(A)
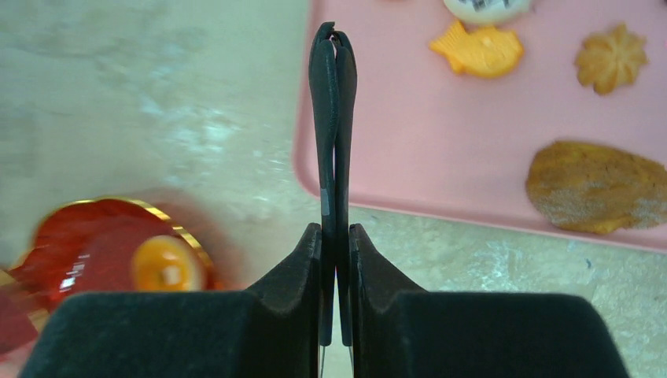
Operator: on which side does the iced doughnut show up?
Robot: Left.
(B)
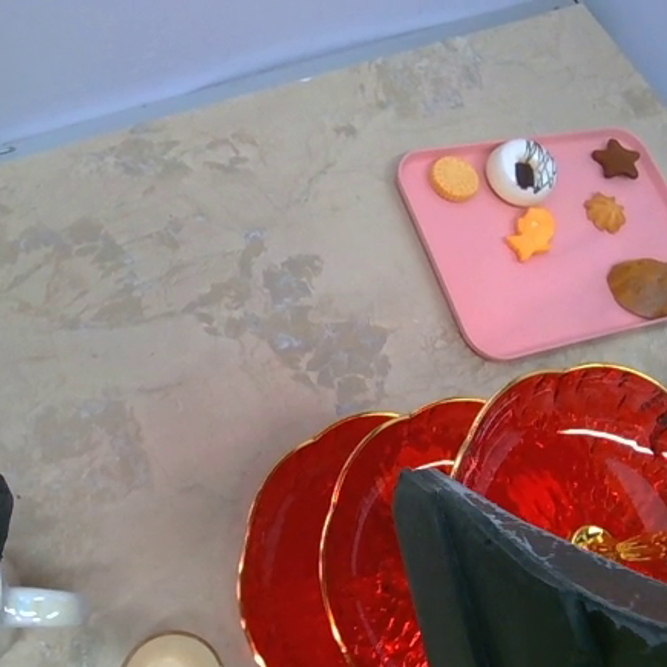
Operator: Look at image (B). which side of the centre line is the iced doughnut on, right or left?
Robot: Right.
